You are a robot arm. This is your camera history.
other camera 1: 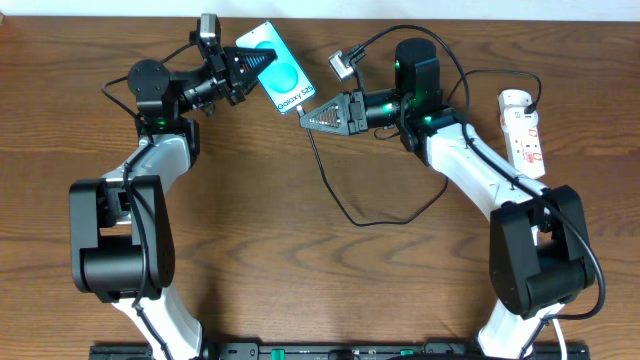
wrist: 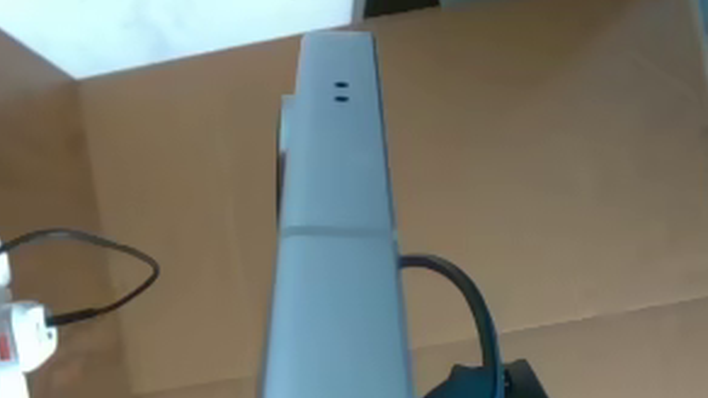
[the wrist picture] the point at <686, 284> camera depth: 98cm
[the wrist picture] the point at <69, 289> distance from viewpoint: 82cm
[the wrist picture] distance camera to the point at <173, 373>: 99cm
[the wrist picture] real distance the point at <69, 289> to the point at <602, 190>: 64cm
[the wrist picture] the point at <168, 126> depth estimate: 100cm
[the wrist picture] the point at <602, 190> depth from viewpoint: 98cm
